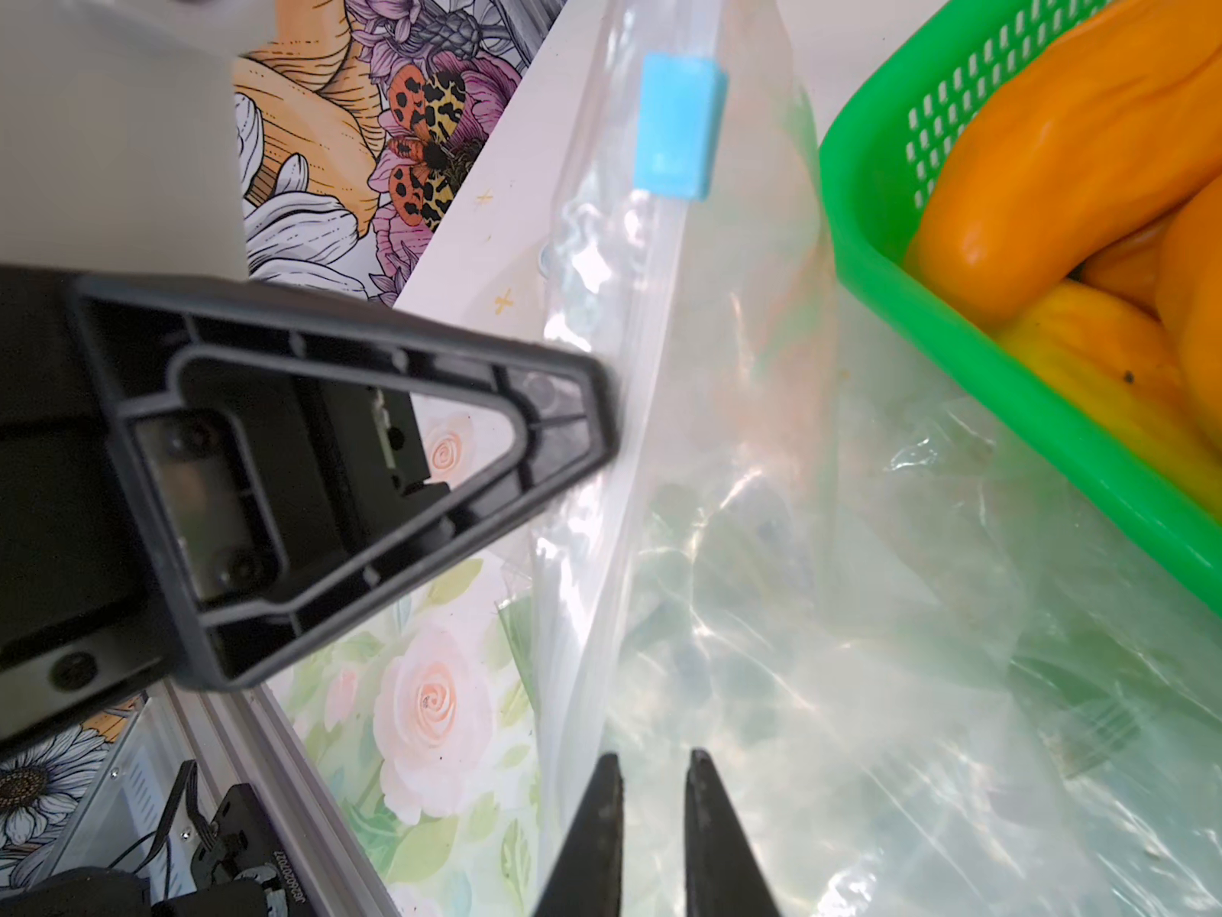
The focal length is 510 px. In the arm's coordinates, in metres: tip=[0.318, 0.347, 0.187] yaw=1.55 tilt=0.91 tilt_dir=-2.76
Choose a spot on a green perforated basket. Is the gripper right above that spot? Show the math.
Green perforated basket: at (890, 138)
Going straight down, the gripper lands at: (818, 720)
Gap right in the picture ≈ 0.066 m
Gap up in the picture ≈ 0.222 m
Picture right, in the arm's axes = (cos(yaw), sin(yaw)) = (cos(1.55), sin(1.55)) = (0.021, 1.000)
Picture up, in the arm's axes = (-sin(yaw), cos(yaw)) = (-1.000, 0.021)
Move = gap right × picture right + gap up × picture up = 0.066 × (0.021, 1.000) + 0.222 × (-1.000, 0.021) = (-0.221, 0.071) m
Goal = tip + move = (0.318, 0.347) + (-0.221, 0.071) = (0.097, 0.418) m
Length of the move = √((-0.221)² + 0.071²) = 0.232 m
Lined up (within 0.02 m)? 0.232 ≥ 0.02, so no
